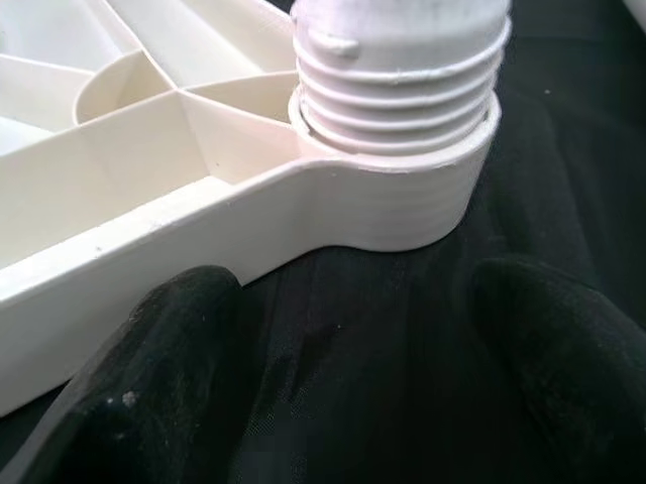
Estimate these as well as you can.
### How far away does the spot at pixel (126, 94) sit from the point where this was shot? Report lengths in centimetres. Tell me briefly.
It's 14.2 centimetres away.

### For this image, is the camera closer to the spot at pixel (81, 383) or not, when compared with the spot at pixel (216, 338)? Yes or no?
yes

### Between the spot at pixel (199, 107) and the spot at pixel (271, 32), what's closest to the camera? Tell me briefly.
The spot at pixel (199, 107), I think.

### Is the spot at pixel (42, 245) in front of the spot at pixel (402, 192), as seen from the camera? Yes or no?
no

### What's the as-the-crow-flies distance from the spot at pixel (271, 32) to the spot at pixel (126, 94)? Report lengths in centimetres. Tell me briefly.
Roughly 6.3 centimetres in a straight line.

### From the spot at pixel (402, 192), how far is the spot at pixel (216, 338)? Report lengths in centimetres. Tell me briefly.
Approximately 5.1 centimetres.

